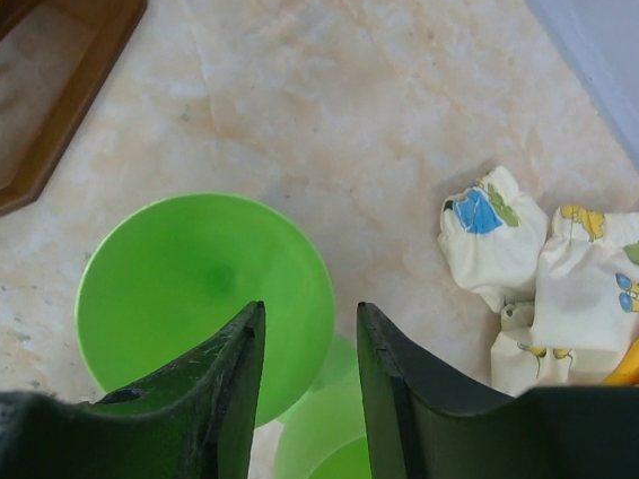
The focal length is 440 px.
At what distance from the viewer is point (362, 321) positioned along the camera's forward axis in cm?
12.7

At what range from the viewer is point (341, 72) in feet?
1.047

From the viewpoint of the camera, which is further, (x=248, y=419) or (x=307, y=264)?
(x=307, y=264)

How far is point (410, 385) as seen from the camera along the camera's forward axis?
77 mm

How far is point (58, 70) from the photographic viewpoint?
0.275 m

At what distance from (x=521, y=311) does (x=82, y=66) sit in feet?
1.117

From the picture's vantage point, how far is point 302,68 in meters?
0.314

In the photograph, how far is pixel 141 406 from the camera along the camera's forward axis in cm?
6.4

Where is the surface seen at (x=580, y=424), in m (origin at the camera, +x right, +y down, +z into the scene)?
(0.020, 0.014, 0.033)

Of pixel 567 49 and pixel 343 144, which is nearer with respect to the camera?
pixel 343 144

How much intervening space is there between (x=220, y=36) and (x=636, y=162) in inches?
13.97

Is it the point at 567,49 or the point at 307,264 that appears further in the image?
the point at 567,49

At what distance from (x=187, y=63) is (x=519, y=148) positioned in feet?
0.839

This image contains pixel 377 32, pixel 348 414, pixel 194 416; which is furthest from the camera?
pixel 377 32

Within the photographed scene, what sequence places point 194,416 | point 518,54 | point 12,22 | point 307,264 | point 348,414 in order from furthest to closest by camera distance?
point 518,54
point 12,22
point 348,414
point 307,264
point 194,416

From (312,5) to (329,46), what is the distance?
3.1 centimetres

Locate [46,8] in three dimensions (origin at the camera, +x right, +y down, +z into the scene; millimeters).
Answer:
(-168, -142, 272)

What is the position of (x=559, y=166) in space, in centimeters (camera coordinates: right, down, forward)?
(19.4, -5.9, 35.4)

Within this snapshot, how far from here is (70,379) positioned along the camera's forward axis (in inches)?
11.50

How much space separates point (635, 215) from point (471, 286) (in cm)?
13.5

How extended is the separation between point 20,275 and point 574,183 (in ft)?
1.357

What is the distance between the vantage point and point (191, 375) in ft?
0.271

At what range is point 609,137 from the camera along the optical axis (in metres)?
0.362
